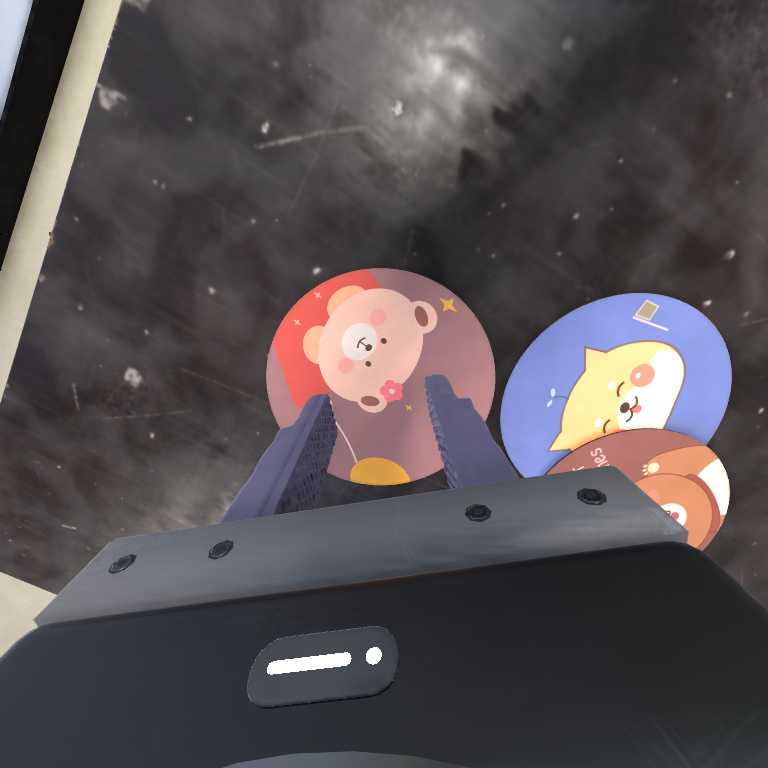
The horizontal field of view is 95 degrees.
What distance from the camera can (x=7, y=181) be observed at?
824mm

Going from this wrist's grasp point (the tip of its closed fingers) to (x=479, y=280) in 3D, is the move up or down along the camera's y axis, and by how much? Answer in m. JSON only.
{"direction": "up", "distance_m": 0.077}

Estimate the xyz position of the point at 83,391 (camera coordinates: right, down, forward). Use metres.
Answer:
(-0.214, 0.005, 0.248)

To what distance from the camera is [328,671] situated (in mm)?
43

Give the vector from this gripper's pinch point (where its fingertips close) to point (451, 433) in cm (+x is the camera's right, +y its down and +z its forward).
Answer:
(2.5, 0.5, -6.7)

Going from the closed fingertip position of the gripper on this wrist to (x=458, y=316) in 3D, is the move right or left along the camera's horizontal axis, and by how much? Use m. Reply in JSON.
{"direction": "right", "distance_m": 0.051}

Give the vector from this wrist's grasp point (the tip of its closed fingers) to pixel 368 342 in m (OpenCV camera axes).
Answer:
(-0.008, -0.039, 0.048)

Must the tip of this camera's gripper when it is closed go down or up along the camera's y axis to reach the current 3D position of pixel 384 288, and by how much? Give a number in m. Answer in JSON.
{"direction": "up", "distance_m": 0.072}

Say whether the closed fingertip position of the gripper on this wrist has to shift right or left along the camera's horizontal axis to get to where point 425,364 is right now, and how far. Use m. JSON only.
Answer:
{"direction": "right", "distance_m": 0.030}

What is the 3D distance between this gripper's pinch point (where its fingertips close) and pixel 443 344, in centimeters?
7.4

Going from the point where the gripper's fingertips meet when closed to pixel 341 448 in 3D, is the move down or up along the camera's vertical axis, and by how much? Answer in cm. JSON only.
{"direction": "down", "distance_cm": 3.6}

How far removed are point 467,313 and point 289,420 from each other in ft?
0.47

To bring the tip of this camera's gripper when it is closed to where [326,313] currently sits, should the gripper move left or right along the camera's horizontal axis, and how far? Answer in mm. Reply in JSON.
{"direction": "left", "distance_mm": 35}

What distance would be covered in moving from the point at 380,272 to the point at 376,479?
0.497 ft

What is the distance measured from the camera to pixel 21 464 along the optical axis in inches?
10.54

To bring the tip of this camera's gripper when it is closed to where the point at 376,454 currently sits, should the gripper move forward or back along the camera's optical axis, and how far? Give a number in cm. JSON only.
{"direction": "forward", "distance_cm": 7.5}

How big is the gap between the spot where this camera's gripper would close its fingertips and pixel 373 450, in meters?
0.08

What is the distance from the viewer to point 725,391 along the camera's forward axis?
0.24m

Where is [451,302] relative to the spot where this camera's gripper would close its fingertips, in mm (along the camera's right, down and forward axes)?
(46, -64, 39)

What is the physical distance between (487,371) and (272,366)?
5.81 inches
